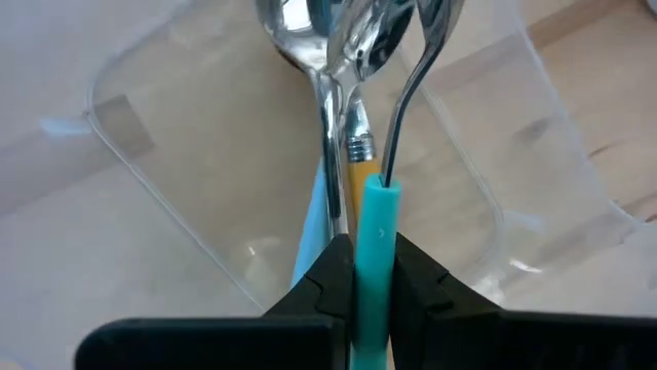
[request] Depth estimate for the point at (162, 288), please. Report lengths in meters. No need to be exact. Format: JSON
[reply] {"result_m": 0.14}
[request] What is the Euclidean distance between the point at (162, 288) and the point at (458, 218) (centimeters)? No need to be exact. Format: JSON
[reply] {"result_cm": 14}
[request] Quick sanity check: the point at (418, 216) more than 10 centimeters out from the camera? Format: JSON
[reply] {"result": true}
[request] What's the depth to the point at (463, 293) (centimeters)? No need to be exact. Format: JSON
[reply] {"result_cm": 7}
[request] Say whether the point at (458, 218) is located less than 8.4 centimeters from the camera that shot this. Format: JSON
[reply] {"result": false}
